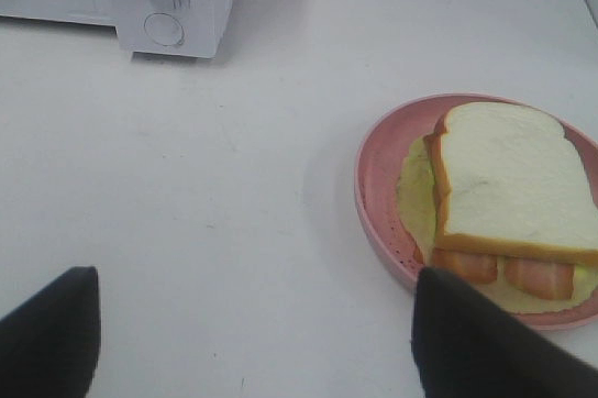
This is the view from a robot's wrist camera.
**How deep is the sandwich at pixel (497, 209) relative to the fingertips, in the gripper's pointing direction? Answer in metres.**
about 0.234 metres

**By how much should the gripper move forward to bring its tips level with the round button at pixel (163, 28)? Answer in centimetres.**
about 41.2 centimetres

